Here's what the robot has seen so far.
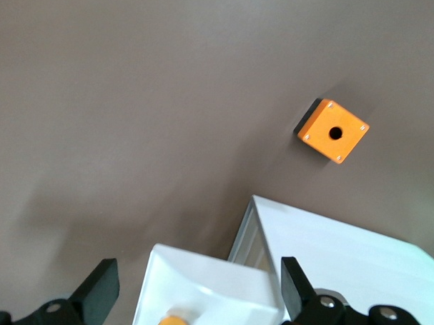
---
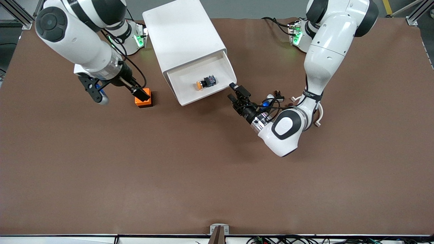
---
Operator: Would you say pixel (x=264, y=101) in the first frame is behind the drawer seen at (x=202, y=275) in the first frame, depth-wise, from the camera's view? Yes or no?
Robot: Yes.
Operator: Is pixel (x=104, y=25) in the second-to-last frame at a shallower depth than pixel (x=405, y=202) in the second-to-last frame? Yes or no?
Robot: Yes.
